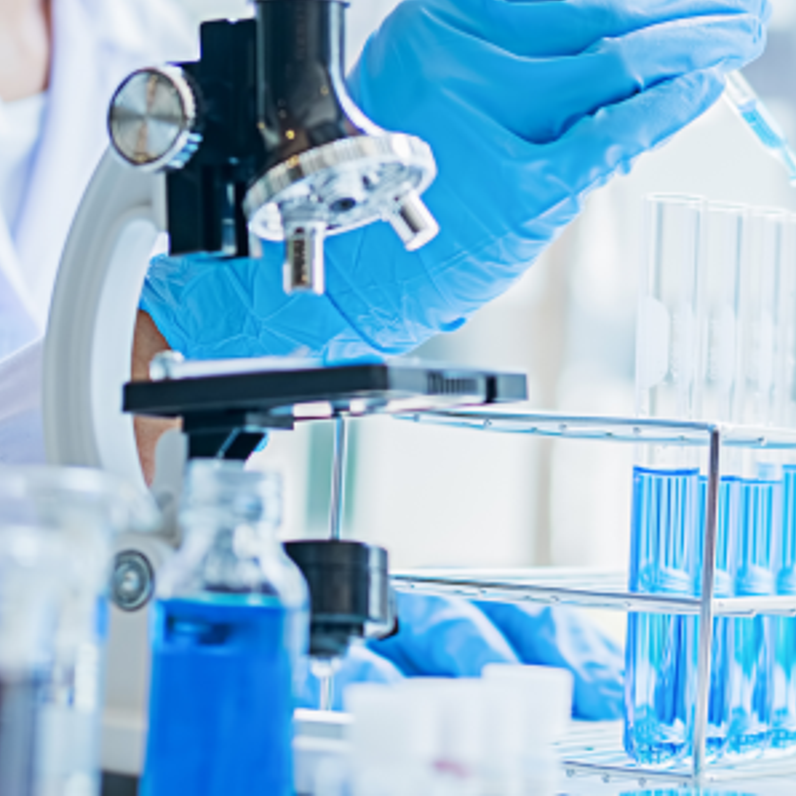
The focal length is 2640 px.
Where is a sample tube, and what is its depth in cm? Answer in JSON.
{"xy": [666, 484], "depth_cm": 71.8}
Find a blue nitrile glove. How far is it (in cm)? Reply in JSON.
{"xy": [506, 642], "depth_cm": 81.0}
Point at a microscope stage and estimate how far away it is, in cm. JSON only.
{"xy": [313, 391], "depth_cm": 57.9}
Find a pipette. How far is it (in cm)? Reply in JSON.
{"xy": [759, 116], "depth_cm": 73.4}
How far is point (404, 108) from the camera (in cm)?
69.5
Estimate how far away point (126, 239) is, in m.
0.620
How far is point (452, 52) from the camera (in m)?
0.688
